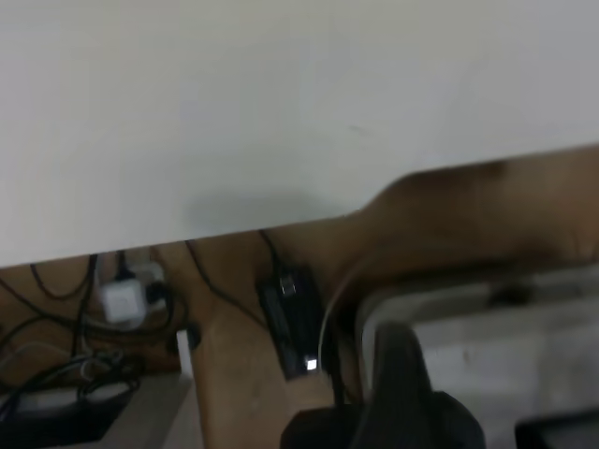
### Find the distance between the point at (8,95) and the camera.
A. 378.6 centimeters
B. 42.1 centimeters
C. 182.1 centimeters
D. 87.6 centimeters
B.

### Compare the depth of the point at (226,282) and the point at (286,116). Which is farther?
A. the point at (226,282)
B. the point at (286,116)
A.

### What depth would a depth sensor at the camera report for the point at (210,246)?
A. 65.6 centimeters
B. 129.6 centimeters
A.

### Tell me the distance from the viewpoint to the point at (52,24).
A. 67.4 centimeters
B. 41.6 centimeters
B.

